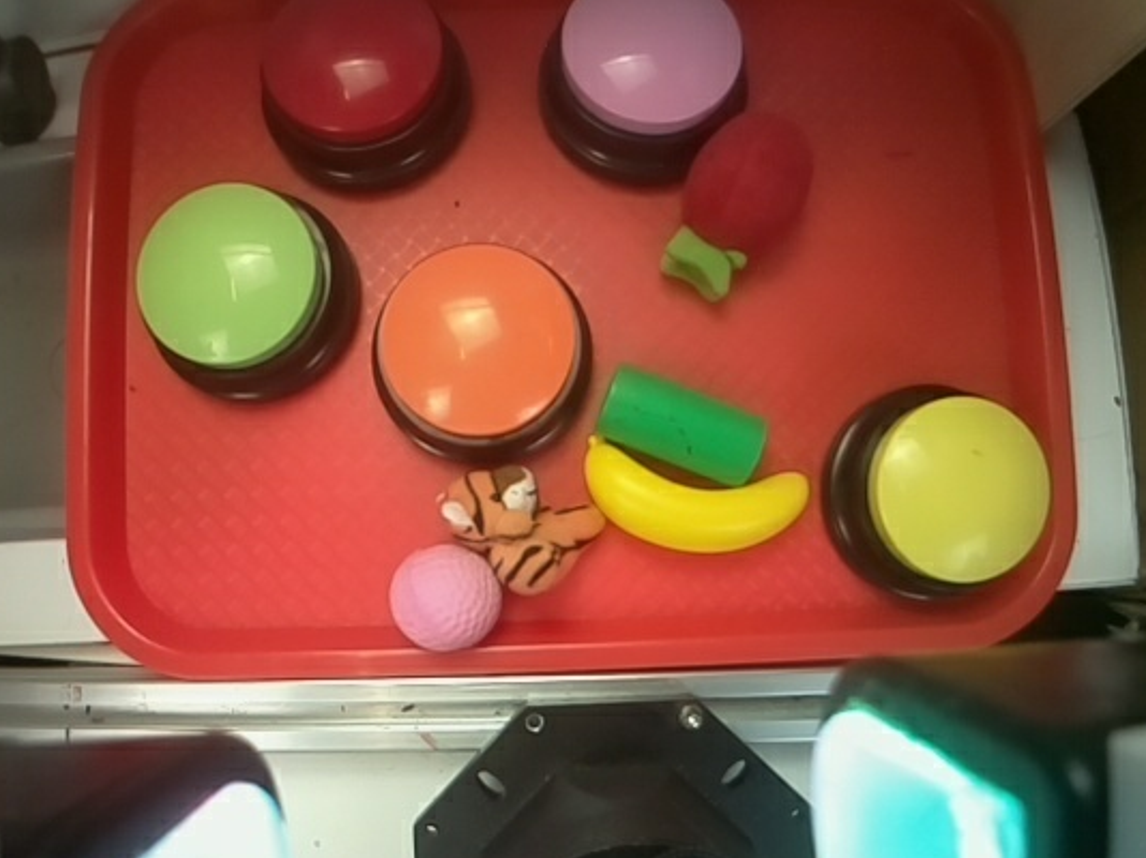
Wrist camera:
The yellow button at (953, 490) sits 10.2 inches from the camera.
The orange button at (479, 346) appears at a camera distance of 10.2 inches.
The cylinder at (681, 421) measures 1.2 inches across.
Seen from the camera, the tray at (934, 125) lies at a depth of 11.9 inches.
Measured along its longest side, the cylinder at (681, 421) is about 2.5 inches.
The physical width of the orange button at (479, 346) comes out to 3.1 inches.
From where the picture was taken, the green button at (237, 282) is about 10.3 inches away.
